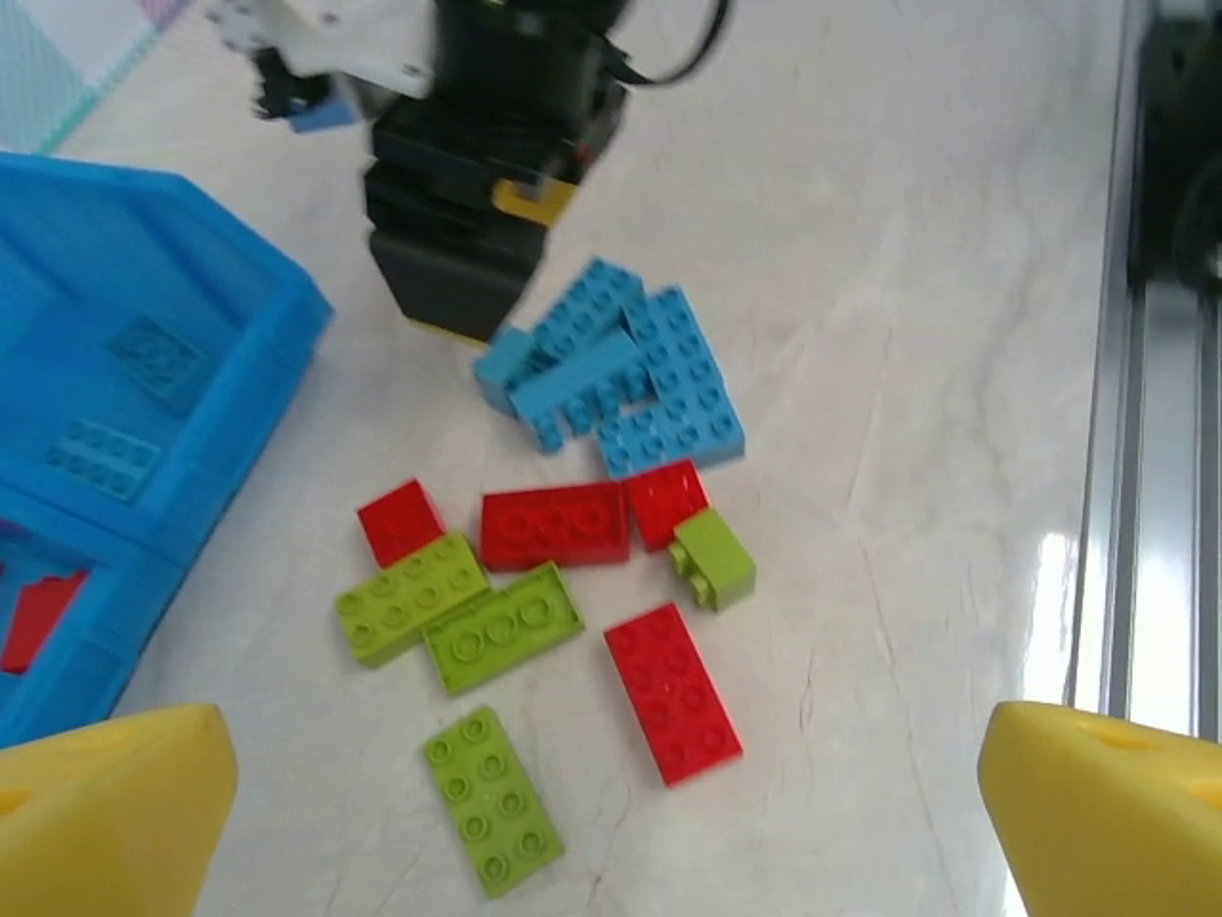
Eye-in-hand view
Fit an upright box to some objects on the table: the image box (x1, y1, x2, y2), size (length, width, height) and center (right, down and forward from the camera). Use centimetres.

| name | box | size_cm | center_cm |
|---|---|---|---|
| green toy brick | [668, 508, 756, 609] | [3.3, 2.6, 3.2] | [4.1, 4.6, 31.3] |

